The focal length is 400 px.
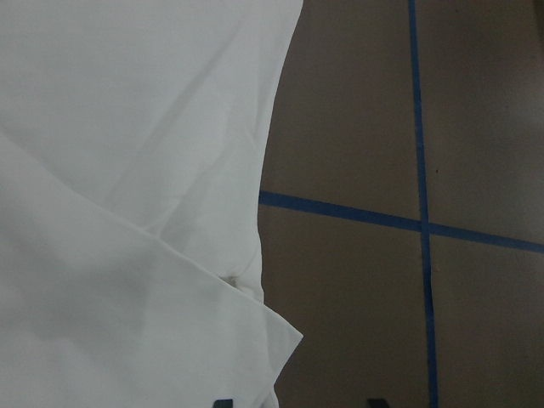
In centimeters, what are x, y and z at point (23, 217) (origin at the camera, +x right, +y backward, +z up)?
(-12.7, -20.0, -0.5)

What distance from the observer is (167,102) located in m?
0.253

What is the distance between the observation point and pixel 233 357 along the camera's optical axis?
0.238m

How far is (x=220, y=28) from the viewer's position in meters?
0.286

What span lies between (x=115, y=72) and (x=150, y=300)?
0.139m

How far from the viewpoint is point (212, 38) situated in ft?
0.921

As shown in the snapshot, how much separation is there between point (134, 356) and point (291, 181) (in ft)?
0.508

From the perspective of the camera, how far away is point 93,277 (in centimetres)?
20.9

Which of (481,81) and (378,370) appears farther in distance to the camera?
(481,81)

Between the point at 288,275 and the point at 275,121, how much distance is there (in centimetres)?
11.4

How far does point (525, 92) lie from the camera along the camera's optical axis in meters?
0.497

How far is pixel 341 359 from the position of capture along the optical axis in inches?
11.07

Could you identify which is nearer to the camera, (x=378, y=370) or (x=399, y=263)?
(x=378, y=370)

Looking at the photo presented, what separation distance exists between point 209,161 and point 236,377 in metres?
0.135

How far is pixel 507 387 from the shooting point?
1.187ft

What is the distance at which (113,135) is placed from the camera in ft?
0.763

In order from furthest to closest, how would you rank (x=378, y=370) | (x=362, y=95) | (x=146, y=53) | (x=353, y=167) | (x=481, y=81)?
(x=481, y=81) > (x=362, y=95) > (x=353, y=167) > (x=378, y=370) > (x=146, y=53)

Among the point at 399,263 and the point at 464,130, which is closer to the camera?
the point at 399,263

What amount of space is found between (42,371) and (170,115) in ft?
0.519

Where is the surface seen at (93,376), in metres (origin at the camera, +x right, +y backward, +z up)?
(-0.091, -0.201, -0.087)

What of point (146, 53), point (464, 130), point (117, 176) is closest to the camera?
point (117, 176)

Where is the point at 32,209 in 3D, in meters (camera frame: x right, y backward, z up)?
(-0.123, -0.203, -0.002)

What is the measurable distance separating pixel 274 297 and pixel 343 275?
0.202ft
